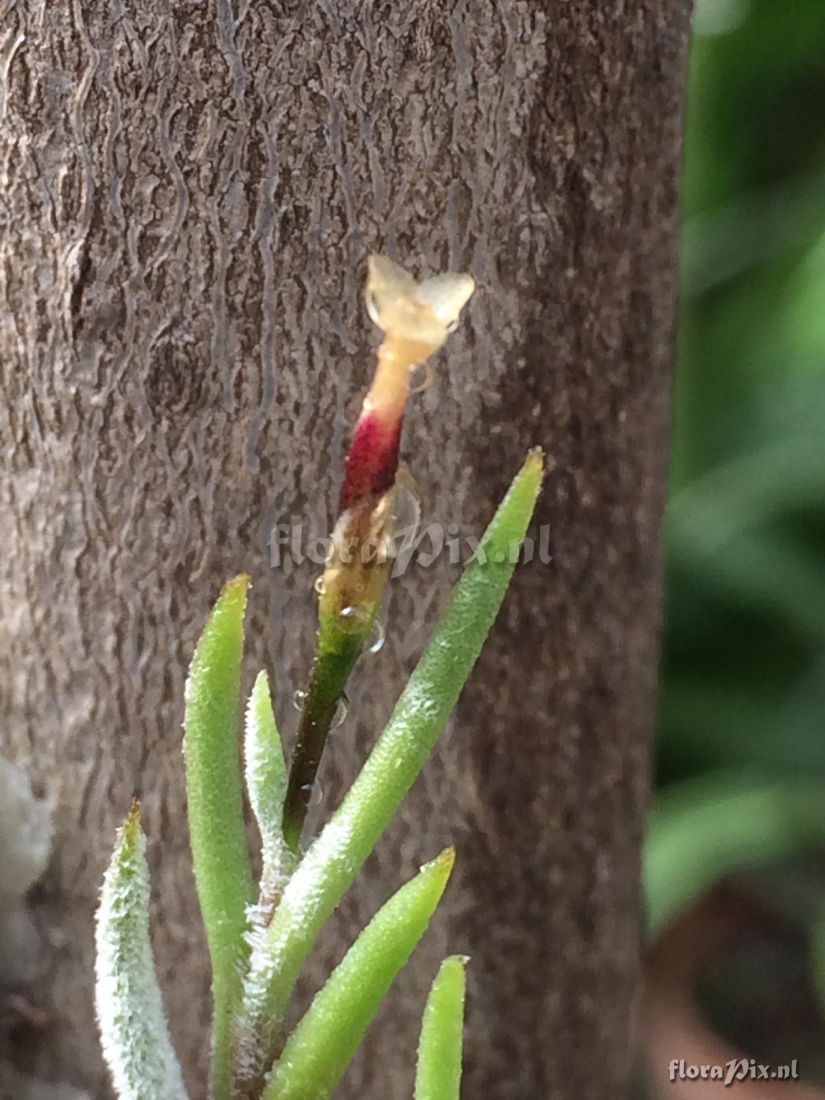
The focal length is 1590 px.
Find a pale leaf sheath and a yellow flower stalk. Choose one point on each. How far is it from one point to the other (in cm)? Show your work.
Pale leaf sheath: at (266, 793), depth ~ 5.7 cm
Yellow flower stalk: at (367, 502), depth ~ 5.0 cm
Offset across the image ~ 1.1 cm
Depth offset = 5.7 - 5.0 = 0.7 cm
Straight-line distance = sqrt(offset across the image**2 + depth offset**2) = sqrt(1.1**2 + 0.7**2) = 1.3 cm
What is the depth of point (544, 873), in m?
0.07
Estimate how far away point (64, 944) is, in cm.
7.1
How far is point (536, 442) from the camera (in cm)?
6.6
